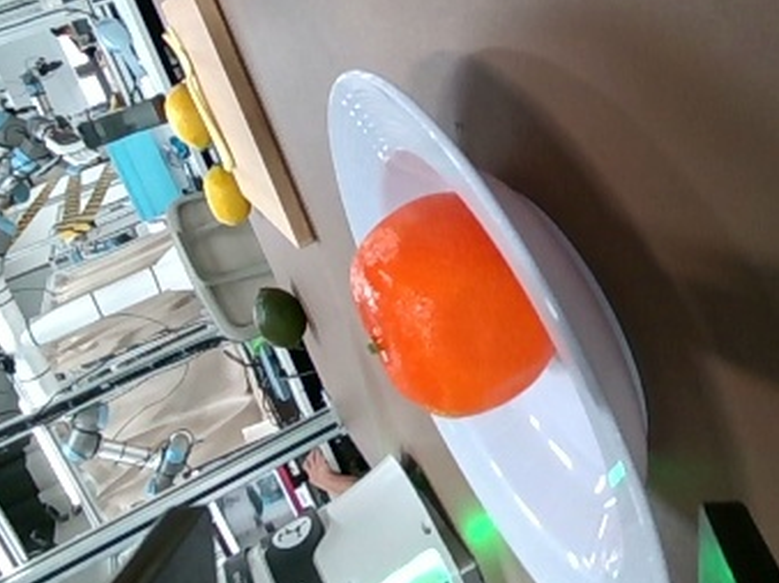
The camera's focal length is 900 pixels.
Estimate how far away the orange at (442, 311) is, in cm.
28.2
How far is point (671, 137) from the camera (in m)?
0.200
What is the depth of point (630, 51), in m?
0.201
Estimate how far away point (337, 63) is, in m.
0.447
